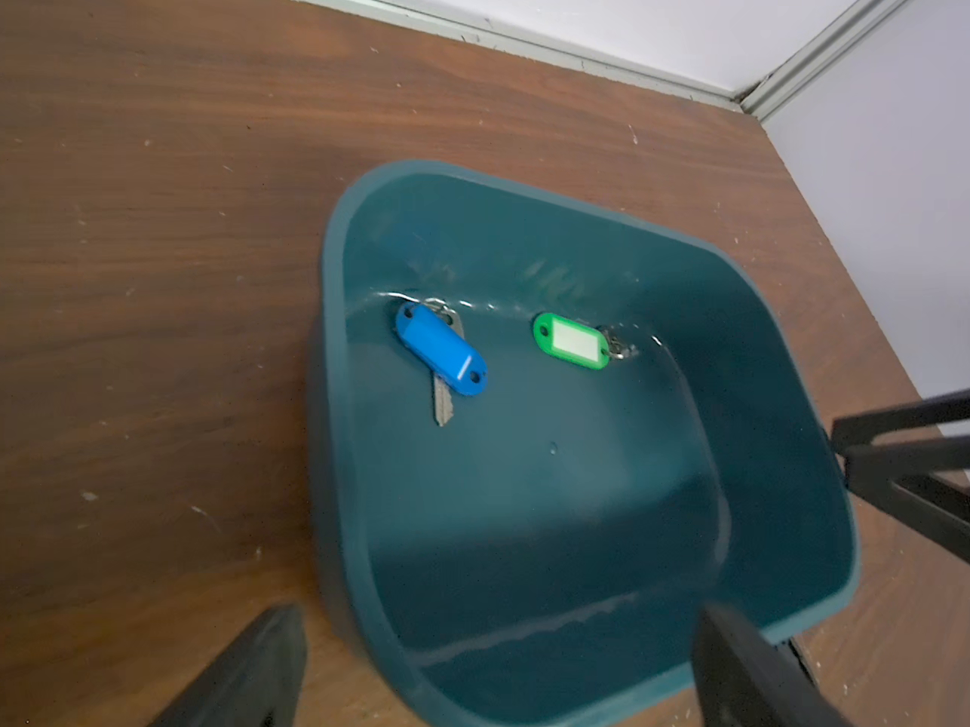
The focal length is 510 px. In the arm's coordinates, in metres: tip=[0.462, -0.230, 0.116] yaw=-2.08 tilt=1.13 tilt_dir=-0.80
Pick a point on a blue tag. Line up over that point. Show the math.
Blue tag: at (440, 351)
Where the gripper would land: (335, 643)
Offset right in the picture ≈ 0.025 m
Offset up in the picture ≈ 0.101 m
Picture right, in the arm's axes = (cos(yaw), sin(yaw)) = (cos(-2.08), sin(-2.08)) = (-0.487, -0.873)
Picture up, in the arm's axes = (-sin(yaw), cos(yaw)) = (0.873, -0.487)
Move = offset right · picture right + offset up · picture up = 0.025 · (-0.487, -0.873) + 0.101 · (0.873, -0.487) = (0.076, -0.071) m
New position = tip + move = (0.462, -0.230) + (0.076, -0.071) = (0.538, -0.301) m
Distance to move = √(0.076² + (-0.071)²) = 0.104 m
Lined up to begin with (within 0.02 m)? 0.104 ≥ 0.02, so no
